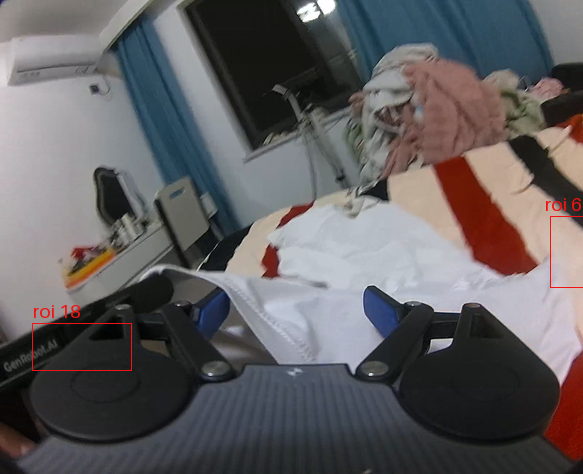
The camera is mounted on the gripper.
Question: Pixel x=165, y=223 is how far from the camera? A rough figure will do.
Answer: 1.3 meters

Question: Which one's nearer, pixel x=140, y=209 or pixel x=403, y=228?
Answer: pixel x=403, y=228

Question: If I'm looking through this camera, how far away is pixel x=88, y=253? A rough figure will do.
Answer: 1.1 meters

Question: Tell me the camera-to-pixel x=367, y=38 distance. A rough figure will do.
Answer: 1.3 meters

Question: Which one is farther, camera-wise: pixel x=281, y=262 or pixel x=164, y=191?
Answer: pixel x=164, y=191

